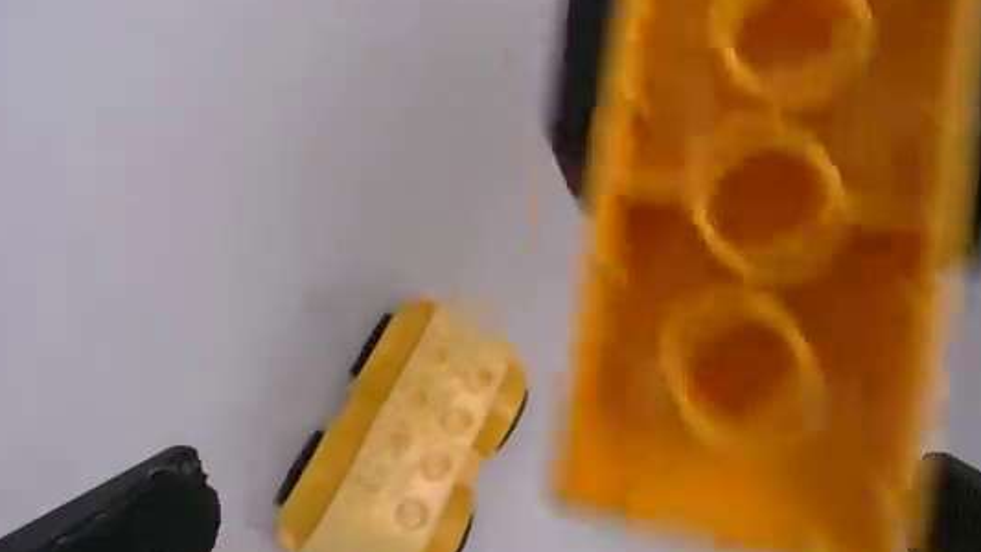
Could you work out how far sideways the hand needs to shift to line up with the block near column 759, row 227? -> Right: 2.0 cm.
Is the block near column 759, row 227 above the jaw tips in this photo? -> Yes.
